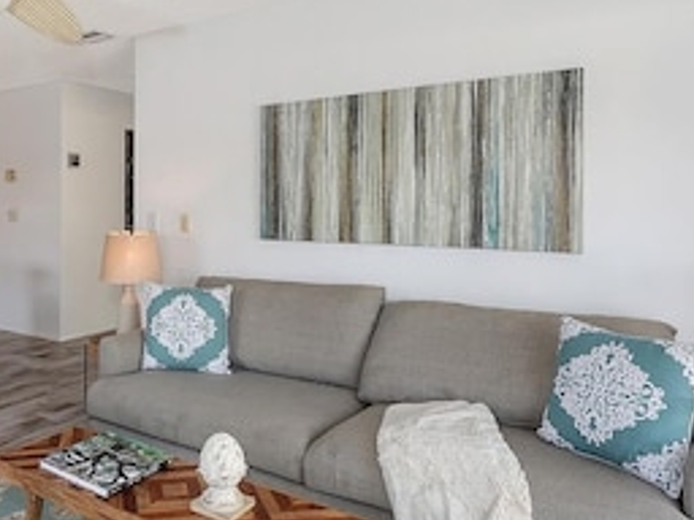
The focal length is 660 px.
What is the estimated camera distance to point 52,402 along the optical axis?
3.92 meters

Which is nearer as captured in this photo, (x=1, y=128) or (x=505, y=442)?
(x=505, y=442)

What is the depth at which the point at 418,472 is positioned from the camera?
2288mm

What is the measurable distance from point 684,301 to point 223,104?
243cm

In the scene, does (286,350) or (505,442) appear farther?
(286,350)

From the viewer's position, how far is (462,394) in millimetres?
2834

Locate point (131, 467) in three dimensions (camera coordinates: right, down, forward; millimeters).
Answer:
(-698, 658, 2024)

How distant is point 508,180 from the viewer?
316 cm

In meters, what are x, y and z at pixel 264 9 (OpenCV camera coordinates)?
(-0.50, -1.44, 3.66)

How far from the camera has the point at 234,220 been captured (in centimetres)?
386

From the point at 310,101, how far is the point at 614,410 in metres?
2.04

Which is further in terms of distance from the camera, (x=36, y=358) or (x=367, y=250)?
(x=36, y=358)

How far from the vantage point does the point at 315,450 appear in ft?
8.20

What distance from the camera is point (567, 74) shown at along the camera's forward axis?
3042 millimetres

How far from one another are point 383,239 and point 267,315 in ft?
2.30

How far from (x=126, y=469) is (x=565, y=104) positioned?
231 cm

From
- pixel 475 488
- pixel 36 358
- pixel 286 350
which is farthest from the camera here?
pixel 36 358

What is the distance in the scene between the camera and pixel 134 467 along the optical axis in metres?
2.03

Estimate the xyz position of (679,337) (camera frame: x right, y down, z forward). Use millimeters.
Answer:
(1220, 284, 3010)

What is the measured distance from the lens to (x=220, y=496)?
1873 mm

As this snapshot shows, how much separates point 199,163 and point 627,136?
2225 mm

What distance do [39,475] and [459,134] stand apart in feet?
7.60

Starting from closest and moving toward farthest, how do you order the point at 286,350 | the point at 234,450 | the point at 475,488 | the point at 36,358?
1. the point at 234,450
2. the point at 475,488
3. the point at 286,350
4. the point at 36,358
